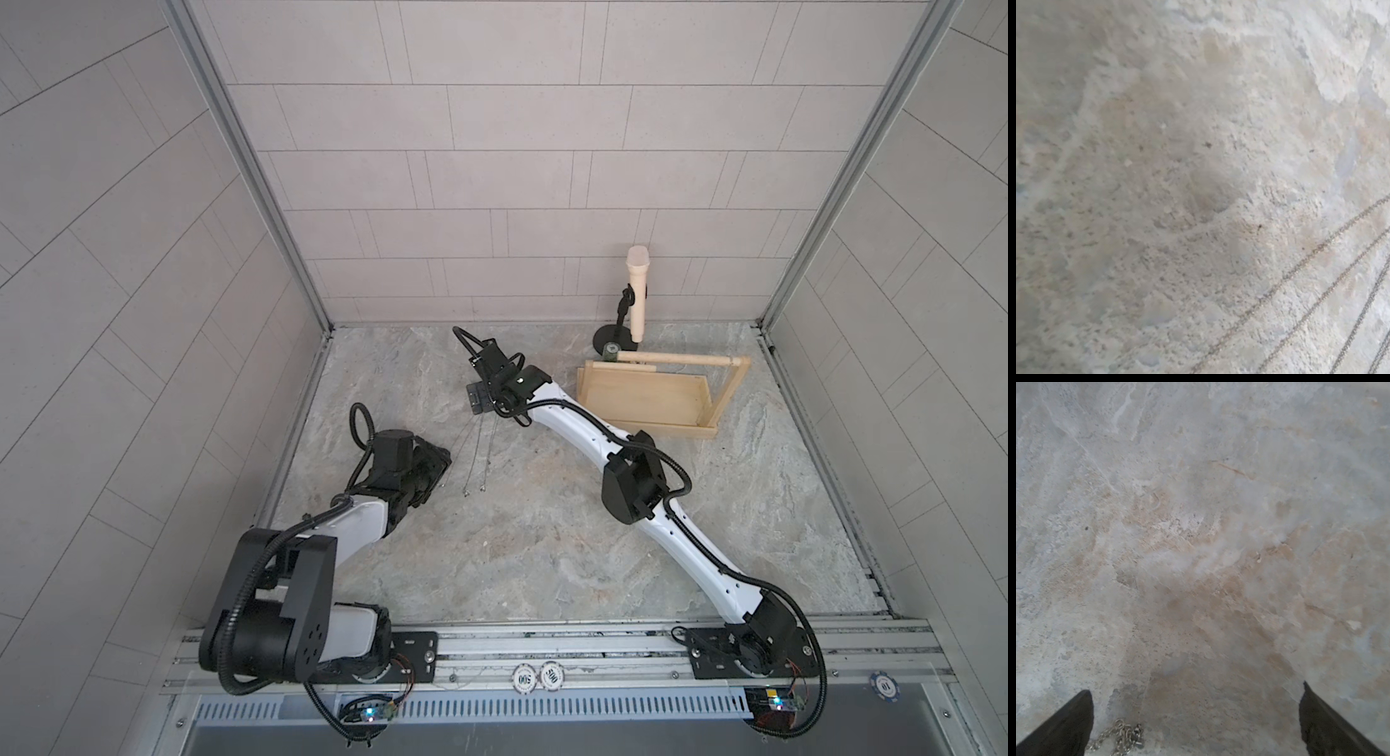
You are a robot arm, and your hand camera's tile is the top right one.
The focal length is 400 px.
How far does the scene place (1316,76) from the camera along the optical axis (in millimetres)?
152

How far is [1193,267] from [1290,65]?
2.93 inches

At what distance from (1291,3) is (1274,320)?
103 millimetres

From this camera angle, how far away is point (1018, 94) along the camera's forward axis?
0.095 meters

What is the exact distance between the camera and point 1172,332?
115 mm

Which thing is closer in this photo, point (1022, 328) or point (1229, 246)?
point (1022, 328)

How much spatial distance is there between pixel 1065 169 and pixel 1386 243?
0.149 m

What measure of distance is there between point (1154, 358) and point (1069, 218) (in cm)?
4.4

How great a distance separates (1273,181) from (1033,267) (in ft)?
0.259

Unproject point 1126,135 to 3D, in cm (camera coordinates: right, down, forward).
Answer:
(-1.9, -1.2, 10.9)

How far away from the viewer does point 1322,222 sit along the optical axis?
0.506 feet

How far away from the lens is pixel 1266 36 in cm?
13.7

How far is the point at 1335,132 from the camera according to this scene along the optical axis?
0.159 metres

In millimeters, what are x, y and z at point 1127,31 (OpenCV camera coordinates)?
(-18, -35, 109)

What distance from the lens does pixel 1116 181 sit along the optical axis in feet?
0.350

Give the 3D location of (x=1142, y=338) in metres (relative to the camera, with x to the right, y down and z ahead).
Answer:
(-0.016, 0.040, 0.109)

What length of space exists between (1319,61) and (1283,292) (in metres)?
0.081

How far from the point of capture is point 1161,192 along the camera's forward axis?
0.373 feet

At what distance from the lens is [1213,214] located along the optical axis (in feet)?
0.406

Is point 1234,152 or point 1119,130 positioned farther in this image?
point 1234,152

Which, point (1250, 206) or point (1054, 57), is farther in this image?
point (1250, 206)
